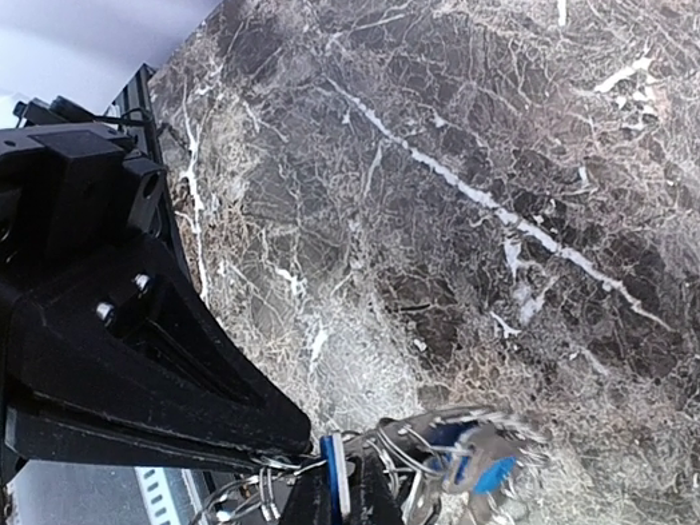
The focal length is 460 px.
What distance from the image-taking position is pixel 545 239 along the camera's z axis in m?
0.213

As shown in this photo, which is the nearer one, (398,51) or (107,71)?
(398,51)

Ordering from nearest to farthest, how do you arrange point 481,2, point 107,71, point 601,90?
point 601,90 < point 481,2 < point 107,71

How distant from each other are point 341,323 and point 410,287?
0.154 ft

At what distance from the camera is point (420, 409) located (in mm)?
225

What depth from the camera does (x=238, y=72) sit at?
1.305ft

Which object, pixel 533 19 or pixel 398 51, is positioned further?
pixel 398 51

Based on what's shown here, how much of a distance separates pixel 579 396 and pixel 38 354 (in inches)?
8.03

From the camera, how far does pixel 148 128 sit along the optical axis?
0.462m

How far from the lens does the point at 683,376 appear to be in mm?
161

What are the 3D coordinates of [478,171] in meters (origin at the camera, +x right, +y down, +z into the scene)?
(0.071, -0.049, 0.242)

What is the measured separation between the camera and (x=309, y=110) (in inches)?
12.90

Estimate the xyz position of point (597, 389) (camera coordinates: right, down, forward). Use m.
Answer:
(0.112, 0.058, 0.181)

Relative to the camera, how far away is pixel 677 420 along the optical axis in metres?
0.157

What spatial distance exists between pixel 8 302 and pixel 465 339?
196mm

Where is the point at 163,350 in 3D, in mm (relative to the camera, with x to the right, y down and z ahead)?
(-54, 26, 125)

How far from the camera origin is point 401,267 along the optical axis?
9.93 inches

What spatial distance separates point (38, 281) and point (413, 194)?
0.209 metres

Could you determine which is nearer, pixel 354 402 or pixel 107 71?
pixel 354 402

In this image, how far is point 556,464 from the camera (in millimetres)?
181

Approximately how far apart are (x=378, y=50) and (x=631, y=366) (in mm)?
262

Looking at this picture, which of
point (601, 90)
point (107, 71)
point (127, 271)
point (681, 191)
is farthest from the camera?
point (107, 71)

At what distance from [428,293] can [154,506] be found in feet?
0.888
